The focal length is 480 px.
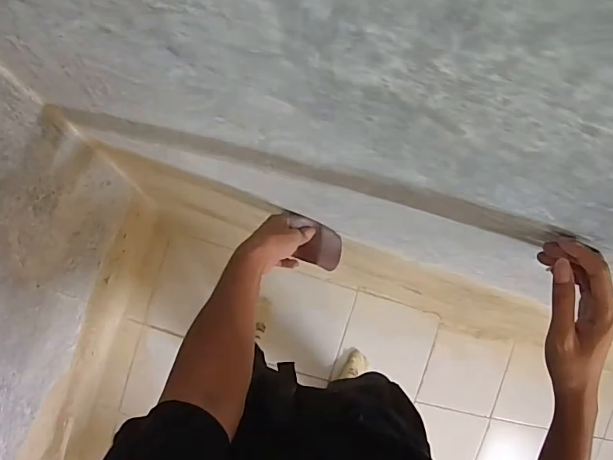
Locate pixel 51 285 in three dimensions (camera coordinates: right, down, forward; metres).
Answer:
(-0.459, 0.097, 0.771)

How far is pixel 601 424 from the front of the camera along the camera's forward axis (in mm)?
1553

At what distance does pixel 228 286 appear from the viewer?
55.7cm

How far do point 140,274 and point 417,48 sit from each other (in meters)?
1.295

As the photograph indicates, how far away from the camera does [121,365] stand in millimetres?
1369

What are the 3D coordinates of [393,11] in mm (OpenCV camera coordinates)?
(34, -84, 168)

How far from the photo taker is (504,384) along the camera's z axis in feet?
4.911

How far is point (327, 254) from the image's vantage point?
2.368ft

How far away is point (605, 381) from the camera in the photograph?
1478mm

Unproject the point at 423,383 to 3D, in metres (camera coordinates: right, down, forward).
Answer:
(0.396, 0.511, 1.513)

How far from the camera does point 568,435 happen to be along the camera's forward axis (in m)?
0.351

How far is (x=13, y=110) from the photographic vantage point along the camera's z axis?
0.463 meters

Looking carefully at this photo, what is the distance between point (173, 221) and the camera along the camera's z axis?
1414 millimetres
